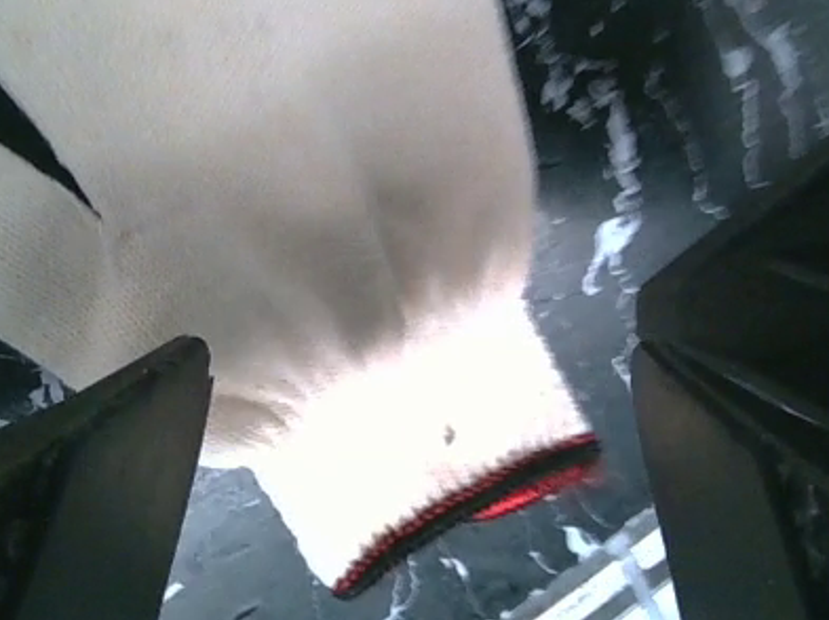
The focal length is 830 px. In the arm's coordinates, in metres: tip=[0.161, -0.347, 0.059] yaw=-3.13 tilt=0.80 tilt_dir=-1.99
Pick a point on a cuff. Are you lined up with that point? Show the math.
Cuff: pixel (460, 427)
Spot straight below the gripper: (347, 311)
Offset right in the picture ≈ 0.024 m
Offset up in the picture ≈ -0.027 m
Picture right, in the arm's axes = (cos(yaw), sin(yaw)) = (cos(-3.13), sin(-3.13)) = (-1.000, -0.012)
Picture up, in the arm's axes = (-sin(yaw), cos(yaw)) = (0.012, -1.000)
Move = offset right · picture right + offset up · picture up = 0.024 · (-1.000, -0.012) + (-0.027) · (0.012, -1.000) = (-0.024, 0.027) m
New position = tip + move = (0.161, -0.347) + (-0.024, 0.027) = (0.137, -0.320) m
Distance to move = √((-0.024)² + 0.027²) = 0.036 m
Lined up (within 0.02 m)? 0.036 ≥ 0.02, so no
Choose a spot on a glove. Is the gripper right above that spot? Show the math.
Glove: pixel (235, 7)
Spot straight below the gripper: (347, 311)
Offset right in the picture ≈ -0.023 m
Offset up in the picture ≈ 0.065 m
Picture right, in the arm's axes = (cos(yaw), sin(yaw)) = (cos(-3.13), sin(-3.13)) = (-1.000, -0.012)
Picture up, in the arm's axes = (-sin(yaw), cos(yaw)) = (0.012, -1.000)
Move = offset right · picture right + offset up · picture up = -0.023 · (-1.000, -0.012) + 0.065 · (0.012, -1.000) = (0.024, -0.065) m
New position = tip + move = (0.161, -0.347) + (0.024, -0.065) = (0.185, -0.412) m
Distance to move = √(0.024² + (-0.065)²) = 0.069 m
Lined up (within 0.02 m)? 0.069 ≥ 0.02, so no
